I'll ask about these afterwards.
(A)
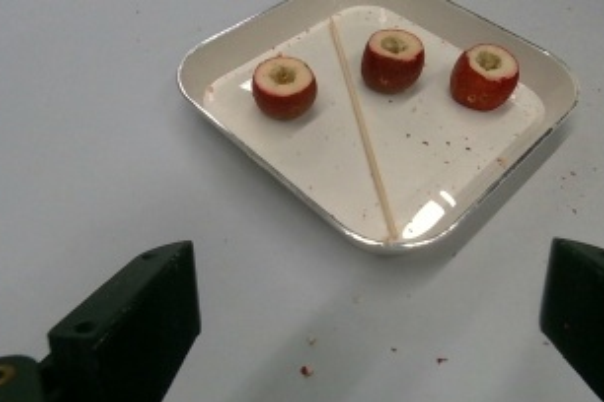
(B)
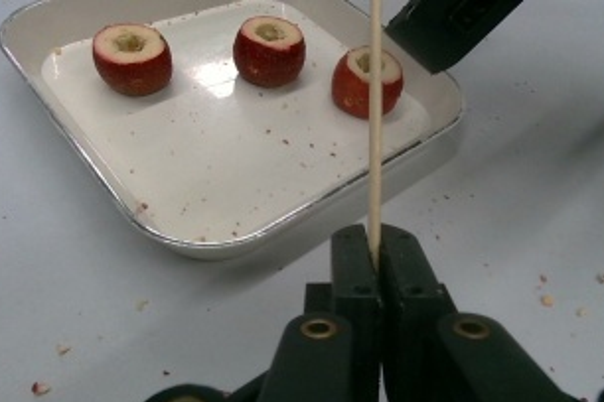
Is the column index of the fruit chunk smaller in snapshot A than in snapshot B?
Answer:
no
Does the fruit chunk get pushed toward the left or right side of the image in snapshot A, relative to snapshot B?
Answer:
right
